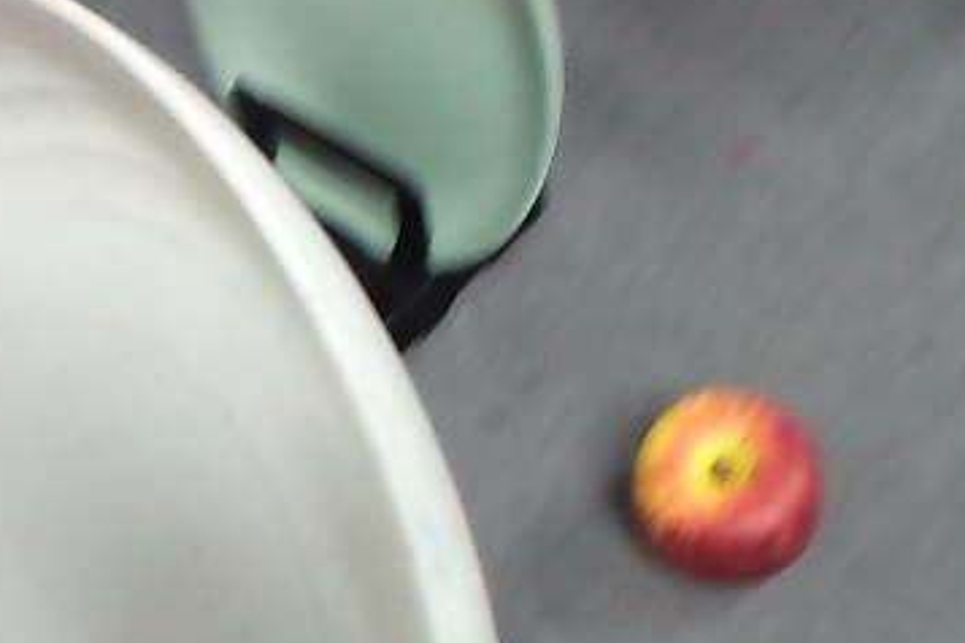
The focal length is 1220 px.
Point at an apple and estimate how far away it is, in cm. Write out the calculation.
Position in the image: (728, 463)
Endpoints: (727, 390), (727, 579)
Size in pixels = 579 - 390 = 189 px
Physical size ≈ 7.8 cm
Distance from the camera = focal length · physical size / size in pixels = 1220 · 7.8 / 189 = 50.3 cm
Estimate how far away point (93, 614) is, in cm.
17.2
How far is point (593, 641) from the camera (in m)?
0.49
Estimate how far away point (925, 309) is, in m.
0.54
